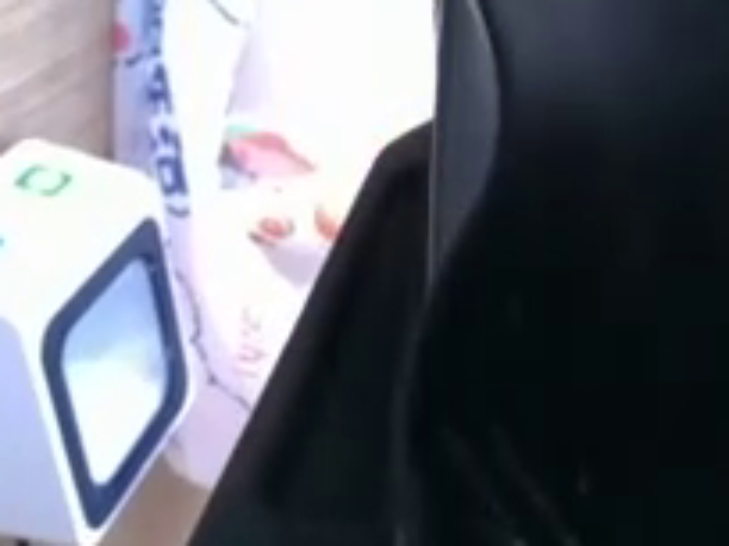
> does the spot at column 108, row 397 sit further than 20cm away from the lens
Yes
> Which is the more distant of the spot at column 108, row 258 and the spot at column 402, row 8?
The spot at column 402, row 8
> From this vantage point, how far off is the spot at column 58, row 41 in cm?
46.8cm
> How much distance separates the camera from the spot at column 334, row 190 in cm?
59.9cm
> What is the depth value of the spot at column 223, row 390 in cm?
57.0cm
